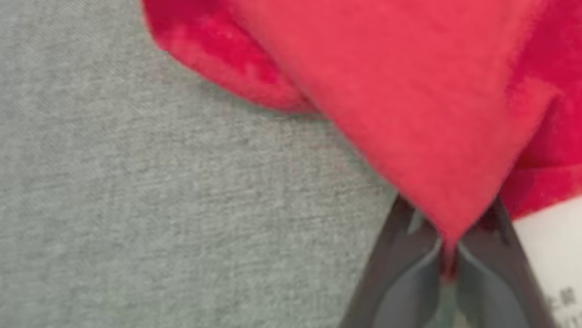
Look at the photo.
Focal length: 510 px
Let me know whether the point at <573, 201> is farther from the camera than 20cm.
No.

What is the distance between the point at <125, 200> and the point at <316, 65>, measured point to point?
About 5.4cm apart.

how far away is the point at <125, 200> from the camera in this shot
About 12.8cm.

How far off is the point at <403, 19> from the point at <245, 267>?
Just about 6.4cm.

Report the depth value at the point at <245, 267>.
Roughly 11.1cm from the viewpoint.

